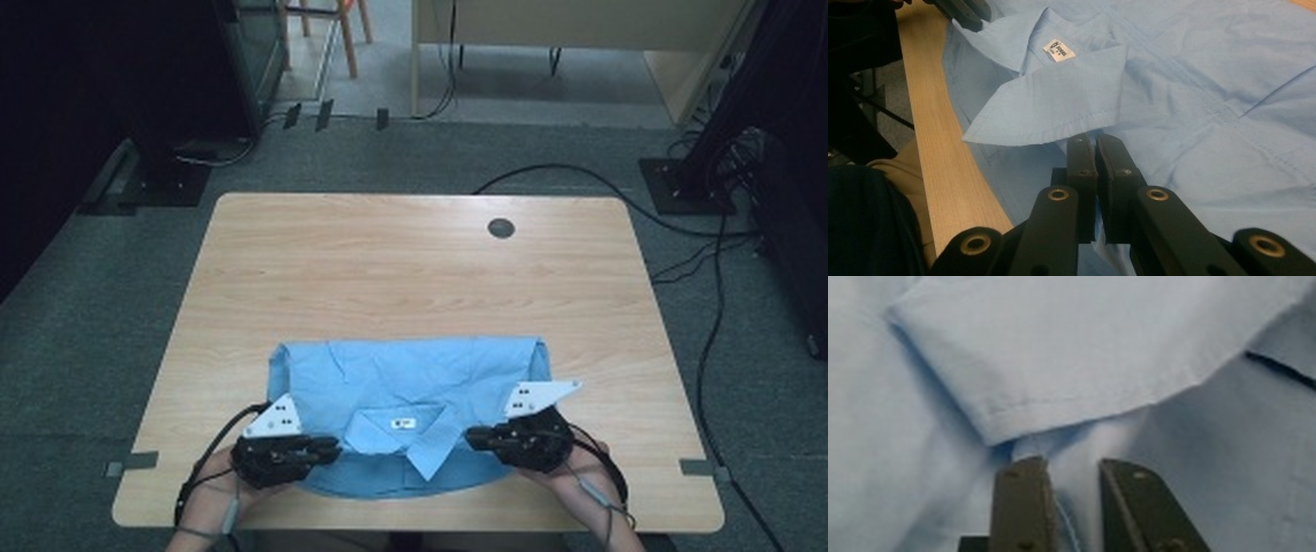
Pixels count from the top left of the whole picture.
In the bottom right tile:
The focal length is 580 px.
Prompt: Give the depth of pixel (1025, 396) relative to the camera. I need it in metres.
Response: 0.111 metres

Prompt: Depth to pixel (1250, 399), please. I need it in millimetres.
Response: 172 millimetres

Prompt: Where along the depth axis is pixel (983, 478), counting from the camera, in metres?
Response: 0.114 metres

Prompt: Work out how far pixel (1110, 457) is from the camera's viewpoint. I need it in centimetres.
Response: 10.8 centimetres

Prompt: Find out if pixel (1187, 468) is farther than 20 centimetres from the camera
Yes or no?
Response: no

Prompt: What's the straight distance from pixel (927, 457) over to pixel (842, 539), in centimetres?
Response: 2.2 centimetres

